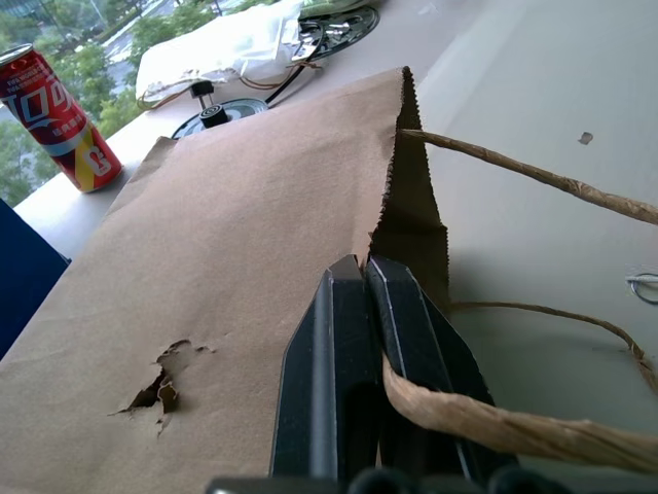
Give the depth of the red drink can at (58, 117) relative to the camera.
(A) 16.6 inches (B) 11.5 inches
A
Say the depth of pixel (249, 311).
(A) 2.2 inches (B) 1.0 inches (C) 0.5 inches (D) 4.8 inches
D
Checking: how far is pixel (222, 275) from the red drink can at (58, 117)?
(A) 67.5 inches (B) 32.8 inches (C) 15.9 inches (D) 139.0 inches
C
